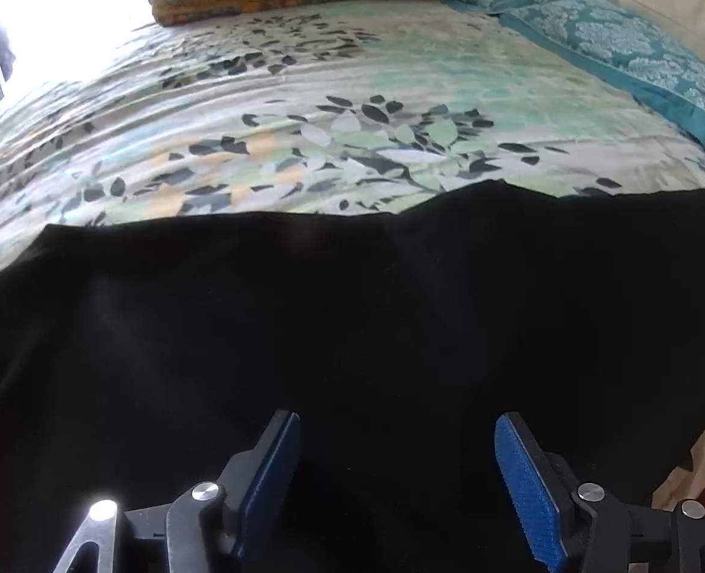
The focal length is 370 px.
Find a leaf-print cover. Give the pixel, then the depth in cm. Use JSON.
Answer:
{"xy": [303, 101], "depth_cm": 34.8}

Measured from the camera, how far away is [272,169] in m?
0.263

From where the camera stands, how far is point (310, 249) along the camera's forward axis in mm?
178

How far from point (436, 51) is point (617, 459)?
2.019 ft

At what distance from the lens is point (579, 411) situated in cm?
12.9

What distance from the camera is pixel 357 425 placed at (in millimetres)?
129

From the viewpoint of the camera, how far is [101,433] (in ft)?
0.402

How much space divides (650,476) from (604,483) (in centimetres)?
3.2

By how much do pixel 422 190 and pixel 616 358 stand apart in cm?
16.0

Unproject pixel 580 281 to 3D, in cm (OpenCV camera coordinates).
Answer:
(11.5, -0.5, 16.5)

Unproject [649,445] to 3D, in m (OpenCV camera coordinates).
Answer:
(0.135, 0.070, 0.119)

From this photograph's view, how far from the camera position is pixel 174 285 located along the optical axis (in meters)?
0.165

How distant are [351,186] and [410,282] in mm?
106

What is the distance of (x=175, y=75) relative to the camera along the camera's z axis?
44.4cm

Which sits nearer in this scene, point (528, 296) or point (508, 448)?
point (508, 448)

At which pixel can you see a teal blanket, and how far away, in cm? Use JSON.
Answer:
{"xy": [624, 42], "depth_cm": 50.9}

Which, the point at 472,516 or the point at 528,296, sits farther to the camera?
the point at 528,296

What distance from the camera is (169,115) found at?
34.4 centimetres

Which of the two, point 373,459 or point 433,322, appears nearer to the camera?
point 373,459
